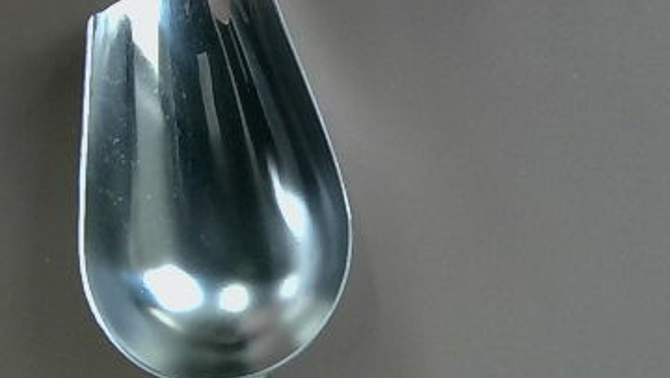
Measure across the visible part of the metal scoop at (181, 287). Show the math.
Physical size ≈ 9.0 cm
Opposite edges: (85, 285), (340, 291)
Size in the image = √((340 - 85)² + (291 - 285)²) = 255 px
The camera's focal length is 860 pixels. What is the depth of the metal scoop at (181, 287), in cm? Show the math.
Depth = focal length × physical size / size in the image = 860 × 9.0 / 255 = 30.4 cm
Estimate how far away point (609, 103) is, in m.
0.311
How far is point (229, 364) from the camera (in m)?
0.293
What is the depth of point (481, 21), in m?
0.314
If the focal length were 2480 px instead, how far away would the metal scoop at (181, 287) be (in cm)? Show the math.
Depth = focal length × physical size / size in the image = 2480 × 9.0 / 255 = 87.5 cm
